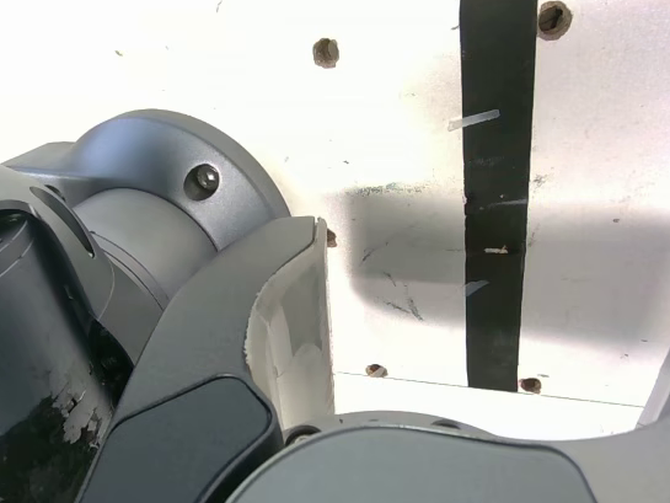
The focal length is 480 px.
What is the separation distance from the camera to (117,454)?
64 mm

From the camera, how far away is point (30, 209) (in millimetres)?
108

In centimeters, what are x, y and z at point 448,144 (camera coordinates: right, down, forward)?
(3.7, -3.5, 15.9)

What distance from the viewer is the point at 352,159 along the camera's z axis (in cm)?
17.1

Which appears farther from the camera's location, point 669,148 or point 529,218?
point 529,218

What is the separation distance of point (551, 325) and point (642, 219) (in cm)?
5.0

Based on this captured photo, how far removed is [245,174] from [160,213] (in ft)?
0.11

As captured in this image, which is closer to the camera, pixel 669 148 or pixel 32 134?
pixel 669 148

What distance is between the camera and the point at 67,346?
0.12 metres

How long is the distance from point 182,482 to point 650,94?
15.0 centimetres

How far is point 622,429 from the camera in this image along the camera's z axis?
199mm

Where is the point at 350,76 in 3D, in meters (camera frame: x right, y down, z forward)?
(0.005, -0.056, 0.156)

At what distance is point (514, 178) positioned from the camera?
0.16 meters

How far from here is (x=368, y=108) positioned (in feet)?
0.52

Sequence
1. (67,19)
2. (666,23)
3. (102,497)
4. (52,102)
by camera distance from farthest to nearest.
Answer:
(52,102) → (67,19) → (666,23) → (102,497)

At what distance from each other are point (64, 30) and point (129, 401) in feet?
0.53

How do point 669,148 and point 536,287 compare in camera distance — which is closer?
point 669,148

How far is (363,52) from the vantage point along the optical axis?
15.1 centimetres

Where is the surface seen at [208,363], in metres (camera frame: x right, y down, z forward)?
(-0.020, 0.018, 0.076)

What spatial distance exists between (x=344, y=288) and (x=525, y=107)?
0.10 metres

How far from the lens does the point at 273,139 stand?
175 mm

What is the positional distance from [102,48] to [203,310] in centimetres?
13.7

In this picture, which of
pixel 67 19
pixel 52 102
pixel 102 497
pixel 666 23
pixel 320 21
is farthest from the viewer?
pixel 52 102
